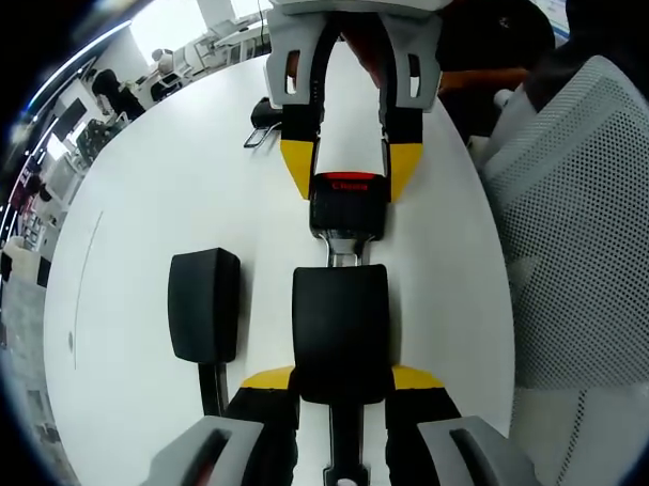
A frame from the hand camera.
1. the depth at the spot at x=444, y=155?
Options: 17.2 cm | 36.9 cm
17.2 cm
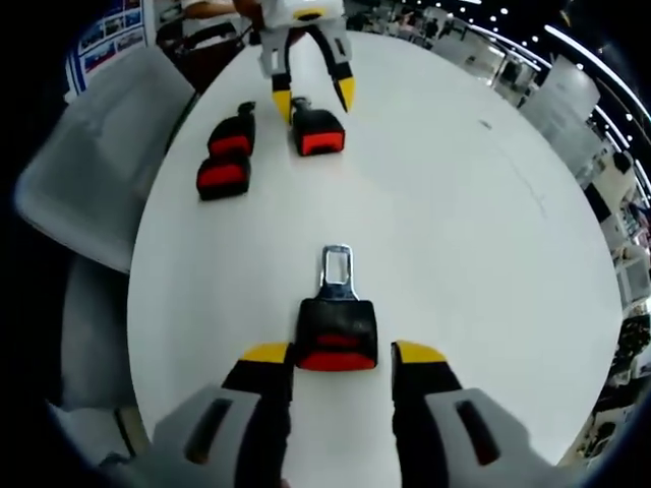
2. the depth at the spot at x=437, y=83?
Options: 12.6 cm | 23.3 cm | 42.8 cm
42.8 cm
